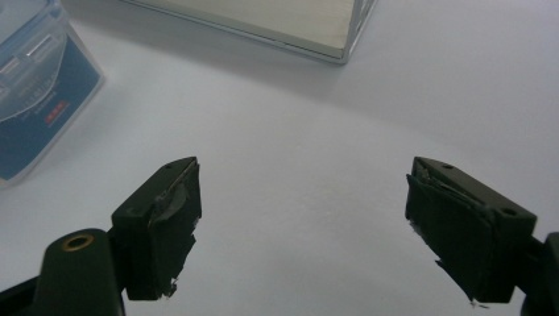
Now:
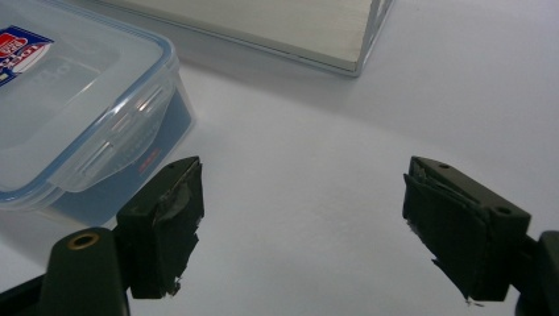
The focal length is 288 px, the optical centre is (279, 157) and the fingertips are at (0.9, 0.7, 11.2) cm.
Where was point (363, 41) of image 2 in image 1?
[349, 27]
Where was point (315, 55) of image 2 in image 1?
[301, 42]
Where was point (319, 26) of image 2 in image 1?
[305, 12]
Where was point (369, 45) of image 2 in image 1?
[357, 32]
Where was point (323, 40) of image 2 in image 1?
[309, 26]
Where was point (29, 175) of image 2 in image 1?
out of view
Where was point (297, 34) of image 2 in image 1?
[282, 20]
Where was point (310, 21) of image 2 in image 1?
[296, 7]
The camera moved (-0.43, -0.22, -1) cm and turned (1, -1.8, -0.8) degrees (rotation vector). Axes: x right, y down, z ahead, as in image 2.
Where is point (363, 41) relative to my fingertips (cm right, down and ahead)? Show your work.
Match in image 1: (349, 27)
Lens distortion: small
Corrected for the turn = (349, 27) rotated by (-1, 1.8, 0.8) degrees = (360, 33)
Parallax in y = 33 − 41 = -8 px, too small to triangulate
Estimated depth ≈ 22.4 cm
Right of the camera = (x − centre x) × depth ÷ focal length = (363 − 279) × 22.4 ÷ 288 = 6.5 cm
Down from the camera = (y − centre y) × depth ÷ focal length = (41 − 157) × 22.4 ÷ 288 = -9.0 cm
From the fingertips = (right, down, depth) − fingertips = (6.5, -9.0, 22.4) − (0.9, 0.7, 11.2) = (5.6, -9.7, 11.2) cm
Would the fingertips close on that exact spot? no
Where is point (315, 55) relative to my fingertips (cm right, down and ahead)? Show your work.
Match in image 1: (301, 42)
Lens distortion: small
Corrected for the turn = (301, 42) rotated by (-1, 1.8, 0.8) degrees = (312, 48)
Parallax in y = 48 − 55 = -7 px, too small to triangulate
Estimated depth ≈ 24.4 cm
Right of the camera = (x − centre x) × depth ÷ focal length = (315 − 279) × 24.4 ÷ 288 = 3.0 cm
Down from the camera = (y − centre y) × depth ÷ focal length = (55 − 157) × 24.4 ÷ 288 = -8.6 cm
From the fingertips = (right, down, depth) − fingertips = (3.0, -8.6, 24.4) − (0.9, 0.7, 11.2) = (2.1, -9.3, 13.2) cm
Would the fingertips close on that exact spot? no
